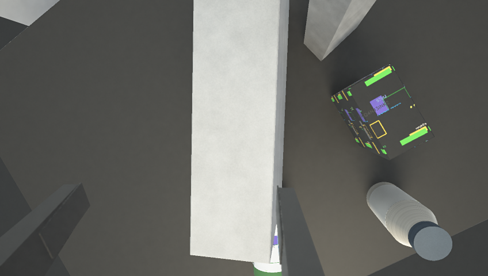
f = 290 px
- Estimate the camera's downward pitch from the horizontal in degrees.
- 79°
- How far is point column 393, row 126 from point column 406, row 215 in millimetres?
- 89 mm
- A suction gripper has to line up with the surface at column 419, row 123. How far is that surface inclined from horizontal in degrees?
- 0°
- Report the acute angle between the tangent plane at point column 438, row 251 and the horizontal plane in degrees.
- 0°
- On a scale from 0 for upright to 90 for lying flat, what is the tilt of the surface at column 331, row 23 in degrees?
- 0°
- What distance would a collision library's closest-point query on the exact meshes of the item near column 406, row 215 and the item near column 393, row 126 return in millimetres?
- 54 mm
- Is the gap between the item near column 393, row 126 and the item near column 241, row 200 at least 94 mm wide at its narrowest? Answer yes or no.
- No
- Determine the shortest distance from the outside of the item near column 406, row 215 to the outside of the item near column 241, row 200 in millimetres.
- 111 mm
